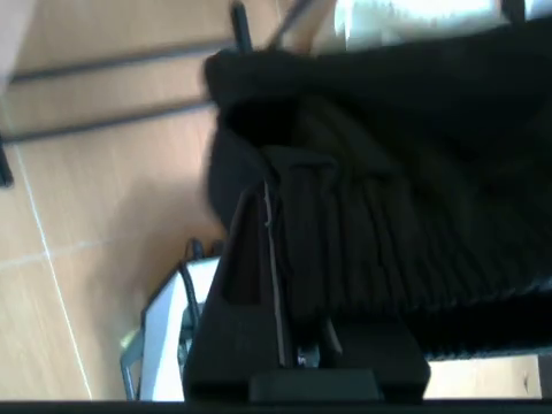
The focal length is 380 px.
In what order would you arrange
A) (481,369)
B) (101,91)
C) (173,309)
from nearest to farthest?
(173,309)
(101,91)
(481,369)

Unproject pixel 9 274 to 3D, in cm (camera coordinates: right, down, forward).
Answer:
(-76.1, 19.3, 102.1)

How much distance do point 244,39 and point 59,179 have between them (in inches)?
26.94

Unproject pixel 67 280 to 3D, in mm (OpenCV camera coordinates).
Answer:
(-615, 215, 1066)

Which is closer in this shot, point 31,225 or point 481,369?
point 31,225

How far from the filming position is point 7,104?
3.258ft

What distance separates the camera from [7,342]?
1.03m

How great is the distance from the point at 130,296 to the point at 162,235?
20.9cm

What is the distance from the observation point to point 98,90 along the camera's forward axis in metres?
1.05

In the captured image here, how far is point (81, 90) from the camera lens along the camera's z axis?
3.417ft

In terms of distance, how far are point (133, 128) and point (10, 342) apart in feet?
2.35

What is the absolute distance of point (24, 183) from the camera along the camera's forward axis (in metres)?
1.02

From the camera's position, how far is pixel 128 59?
41.91 inches

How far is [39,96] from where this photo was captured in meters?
1.01

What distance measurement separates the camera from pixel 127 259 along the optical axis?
43.73 inches

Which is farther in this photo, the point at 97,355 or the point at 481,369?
the point at 481,369

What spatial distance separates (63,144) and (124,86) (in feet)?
0.79

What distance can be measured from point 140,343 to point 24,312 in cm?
41.8

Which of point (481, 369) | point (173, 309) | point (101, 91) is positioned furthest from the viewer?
point (481, 369)

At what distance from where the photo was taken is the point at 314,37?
3.792ft

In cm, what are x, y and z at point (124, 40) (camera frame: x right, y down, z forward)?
(-44.0, -48.2, 106.1)

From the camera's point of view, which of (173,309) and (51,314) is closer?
(173,309)

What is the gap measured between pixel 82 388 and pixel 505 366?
1.59 metres
